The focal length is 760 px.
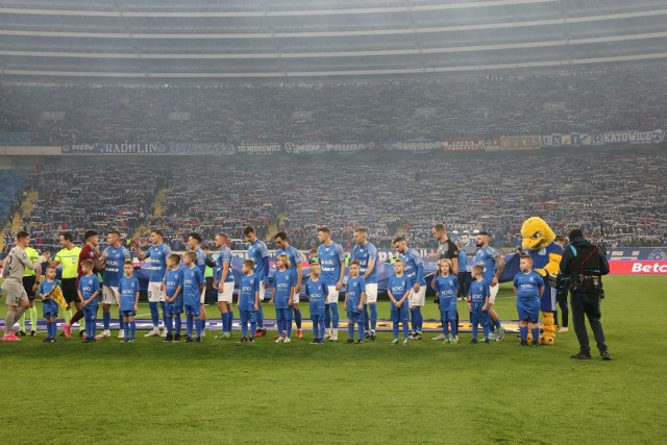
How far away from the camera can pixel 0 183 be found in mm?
47656

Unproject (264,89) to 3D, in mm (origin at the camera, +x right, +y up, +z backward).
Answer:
(-5148, 9909, -56750)

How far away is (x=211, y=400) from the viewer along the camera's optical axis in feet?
28.8

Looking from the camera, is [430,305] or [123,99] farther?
[123,99]

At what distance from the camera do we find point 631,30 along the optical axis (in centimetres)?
5225

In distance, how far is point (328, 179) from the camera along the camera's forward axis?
49906 mm

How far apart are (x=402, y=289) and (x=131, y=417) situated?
263 inches

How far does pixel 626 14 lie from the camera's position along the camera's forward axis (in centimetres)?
5072

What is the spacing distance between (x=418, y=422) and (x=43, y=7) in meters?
51.3

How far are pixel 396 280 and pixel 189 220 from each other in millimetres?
31825

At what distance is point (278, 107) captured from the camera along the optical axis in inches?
2167

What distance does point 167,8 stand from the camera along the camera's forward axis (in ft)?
175

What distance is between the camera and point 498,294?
24.8 m

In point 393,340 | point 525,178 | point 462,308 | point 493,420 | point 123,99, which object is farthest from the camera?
point 123,99

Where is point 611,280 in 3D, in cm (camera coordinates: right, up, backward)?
(1116, -235, -3070)

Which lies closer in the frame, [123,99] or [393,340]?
[393,340]

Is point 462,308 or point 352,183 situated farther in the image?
point 352,183

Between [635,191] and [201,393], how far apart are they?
39.9 meters

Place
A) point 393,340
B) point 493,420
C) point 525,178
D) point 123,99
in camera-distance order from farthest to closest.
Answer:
point 123,99 > point 525,178 > point 393,340 > point 493,420

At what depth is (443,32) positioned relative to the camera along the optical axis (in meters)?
53.9

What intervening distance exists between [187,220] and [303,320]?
27226 millimetres

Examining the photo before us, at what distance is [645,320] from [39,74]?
162ft

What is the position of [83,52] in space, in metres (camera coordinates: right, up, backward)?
(-17.79, 12.10, -54.44)
